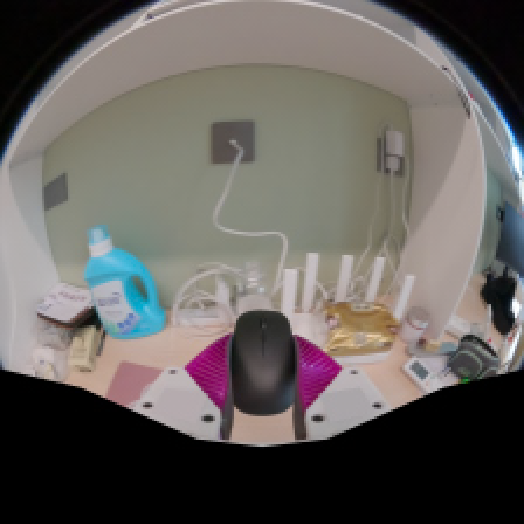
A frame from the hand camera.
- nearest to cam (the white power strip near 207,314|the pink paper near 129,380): the pink paper
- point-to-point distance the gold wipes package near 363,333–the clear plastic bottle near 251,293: 22.3 centimetres
